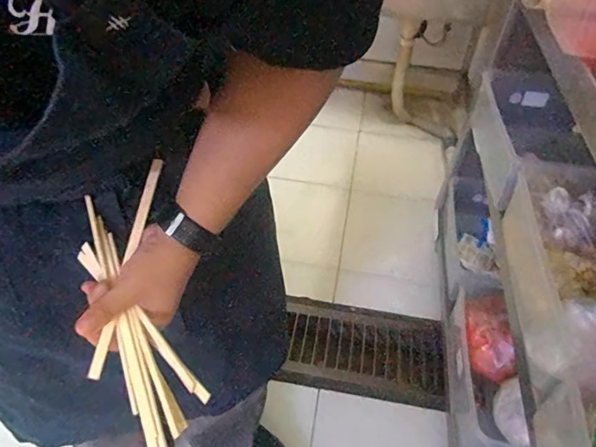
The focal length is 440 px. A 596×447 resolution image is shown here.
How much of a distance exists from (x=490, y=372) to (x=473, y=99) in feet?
2.03

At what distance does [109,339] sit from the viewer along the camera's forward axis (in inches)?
15.63

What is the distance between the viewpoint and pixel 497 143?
0.85 metres

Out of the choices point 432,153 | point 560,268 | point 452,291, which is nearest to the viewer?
point 560,268

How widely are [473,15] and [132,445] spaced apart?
1610 mm

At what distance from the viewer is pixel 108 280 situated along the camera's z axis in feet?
1.32

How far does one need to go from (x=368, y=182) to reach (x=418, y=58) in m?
0.73

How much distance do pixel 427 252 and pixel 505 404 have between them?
2.638 feet

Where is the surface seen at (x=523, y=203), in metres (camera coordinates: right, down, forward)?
(0.363, -0.033, 0.702)

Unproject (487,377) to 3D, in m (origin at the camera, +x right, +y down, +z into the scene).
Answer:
(0.385, 0.312, 0.881)

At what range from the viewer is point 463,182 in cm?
137.6

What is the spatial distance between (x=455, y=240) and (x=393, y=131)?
1058mm

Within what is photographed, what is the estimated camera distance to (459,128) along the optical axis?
2.01m

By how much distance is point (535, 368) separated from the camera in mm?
610

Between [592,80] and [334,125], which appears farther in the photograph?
[334,125]

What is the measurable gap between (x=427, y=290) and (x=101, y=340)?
124.1 cm

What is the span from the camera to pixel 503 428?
30.82 inches

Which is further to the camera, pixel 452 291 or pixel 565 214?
pixel 452 291

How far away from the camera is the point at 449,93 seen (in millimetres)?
2063

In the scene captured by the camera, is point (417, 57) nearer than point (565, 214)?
No

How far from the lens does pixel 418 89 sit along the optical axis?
212.8 cm

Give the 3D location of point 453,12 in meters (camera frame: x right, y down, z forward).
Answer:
(0.552, -0.750, 1.564)

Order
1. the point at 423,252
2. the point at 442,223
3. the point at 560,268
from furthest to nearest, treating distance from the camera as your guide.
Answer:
the point at 423,252 → the point at 442,223 → the point at 560,268
